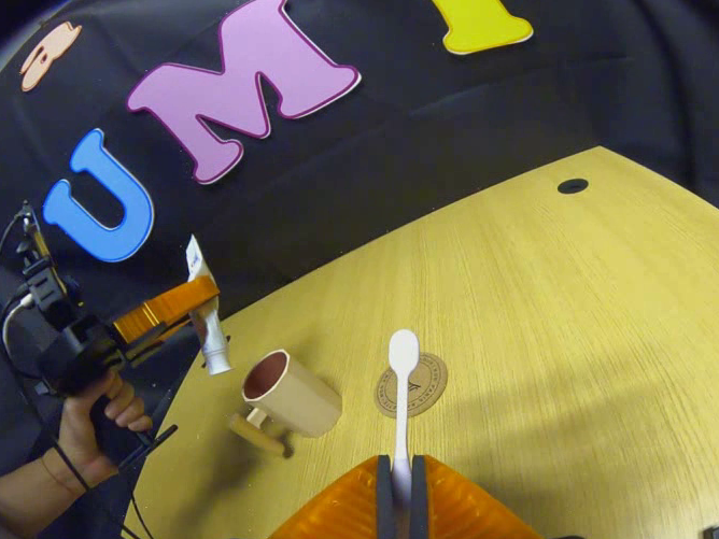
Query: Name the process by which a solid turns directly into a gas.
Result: A solid turns directly into a gas by sublimation.
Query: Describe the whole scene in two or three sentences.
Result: A gripper with orange fingers holds a white spoon-like utensil over a light wooden table, where a beige mug stands near a round brown coaster. On the left, a person's hand operates a second handheld gripper with orange fingers that holds a white tube. Behind the table is a dark backdrop decorated with large colourful letters.
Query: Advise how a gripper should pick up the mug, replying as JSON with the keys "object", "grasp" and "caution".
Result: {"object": "mug", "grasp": "Close the fingers gently around the body or take hold of the handle", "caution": "Keep it level when lifting in case there is liquid inside, and avoid knocking it against hard surfaces"}
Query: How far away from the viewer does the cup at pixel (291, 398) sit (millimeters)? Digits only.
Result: 342
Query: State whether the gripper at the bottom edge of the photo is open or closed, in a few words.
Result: Closed on a white utensil.
